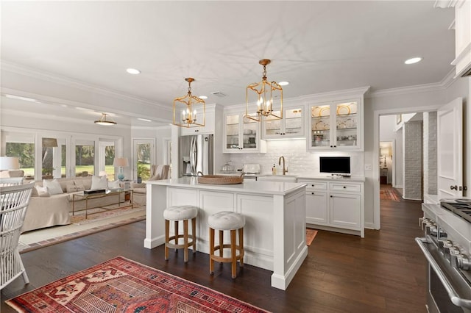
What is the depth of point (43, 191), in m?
4.70
